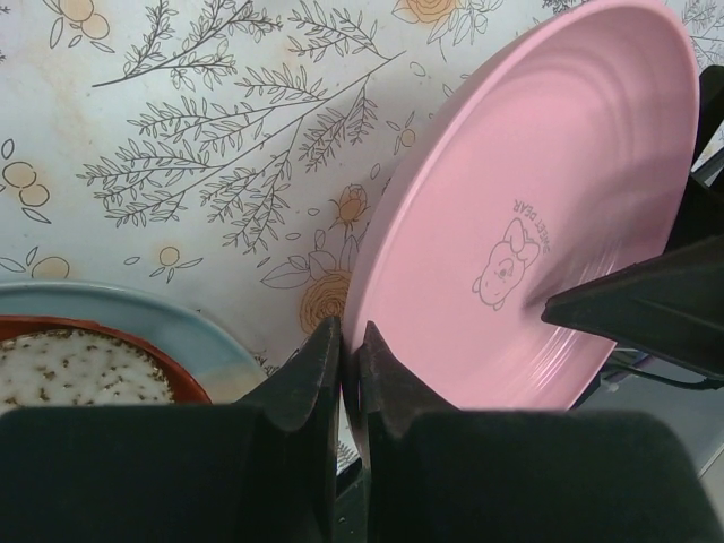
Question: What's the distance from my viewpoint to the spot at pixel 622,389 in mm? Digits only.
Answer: 461

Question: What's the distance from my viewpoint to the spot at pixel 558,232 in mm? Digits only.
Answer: 205

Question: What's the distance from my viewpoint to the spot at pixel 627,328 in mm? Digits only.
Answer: 197

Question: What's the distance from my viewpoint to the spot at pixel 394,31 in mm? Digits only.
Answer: 210

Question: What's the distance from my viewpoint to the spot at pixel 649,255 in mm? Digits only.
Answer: 231

